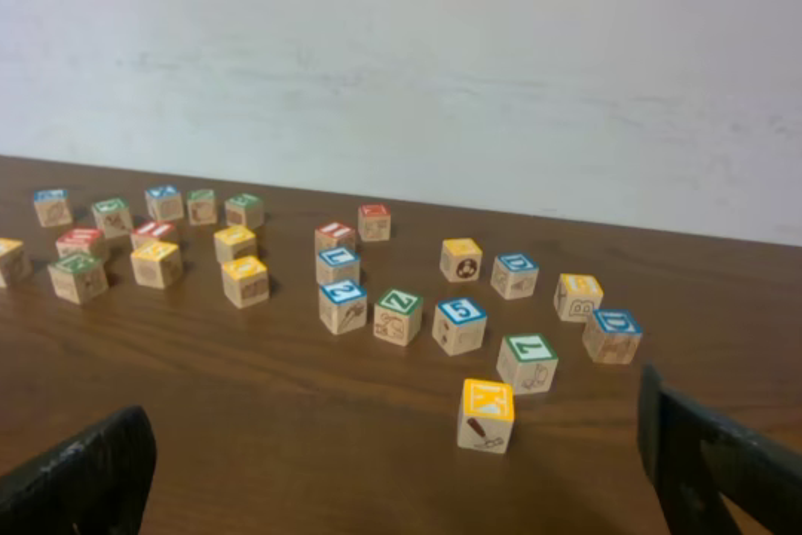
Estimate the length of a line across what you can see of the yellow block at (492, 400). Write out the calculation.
True size ≈ 2.8 cm
Endpoints: (464, 396), (511, 403)
Size in the image = √((511 - 464)² + (403 - 396)²) = 48 px
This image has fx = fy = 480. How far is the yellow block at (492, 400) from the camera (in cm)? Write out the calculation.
Distance from the camera = focal length · true size / size in the image = 480 · 2.8 / 48 = 28.0 cm
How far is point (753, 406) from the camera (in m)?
0.338
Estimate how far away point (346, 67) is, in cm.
56.1
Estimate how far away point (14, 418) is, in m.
0.300
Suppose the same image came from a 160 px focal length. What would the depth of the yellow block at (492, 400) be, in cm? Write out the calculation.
Distance from the camera = focal length · true size / size in the image = 160 · 2.8 / 48 = 9.3 cm
